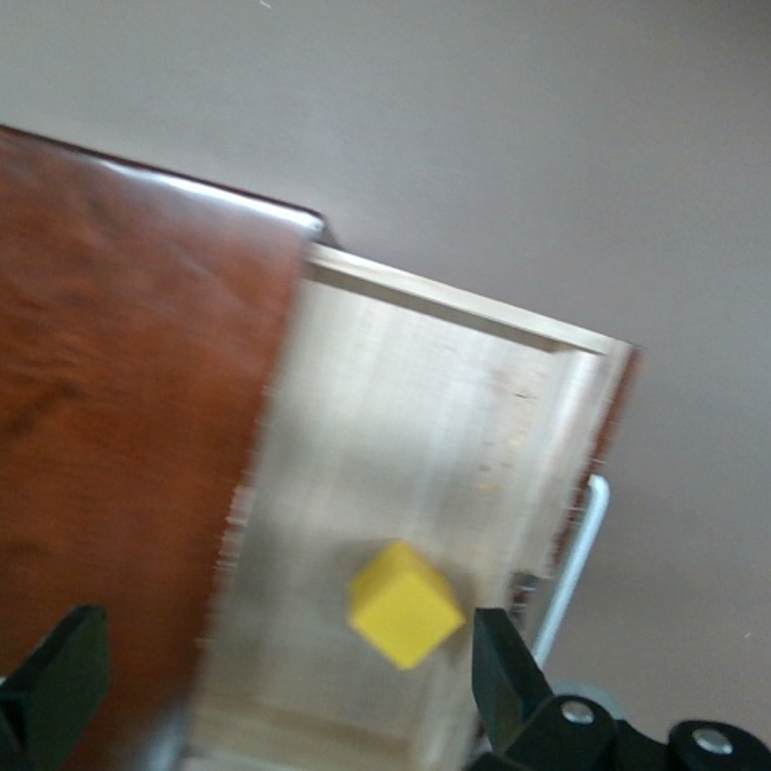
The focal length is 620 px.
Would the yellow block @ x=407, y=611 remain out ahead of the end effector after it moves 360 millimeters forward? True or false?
False.
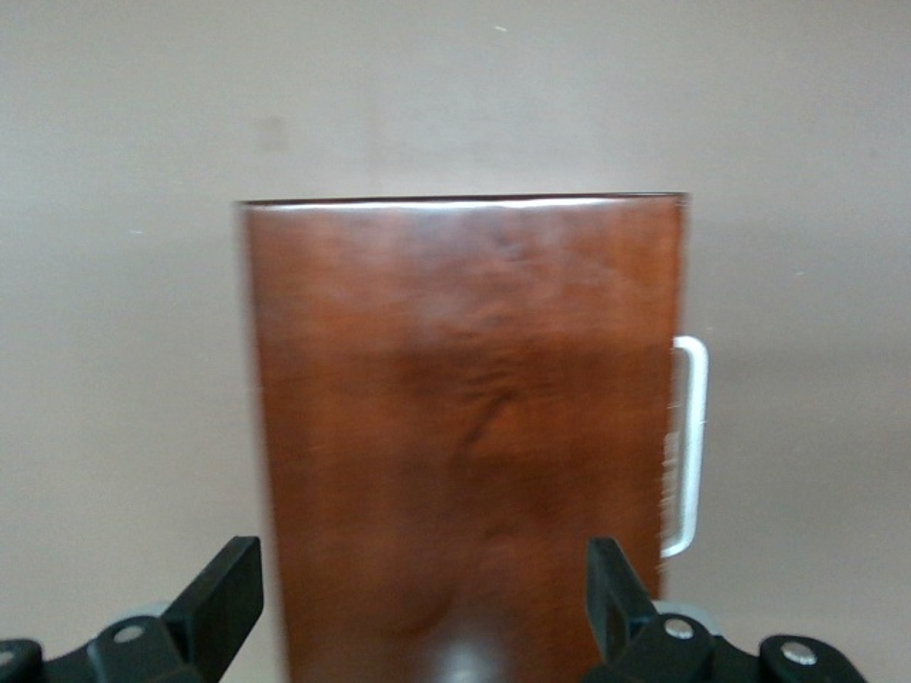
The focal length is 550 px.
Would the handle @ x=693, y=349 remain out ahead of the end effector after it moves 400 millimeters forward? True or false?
False.
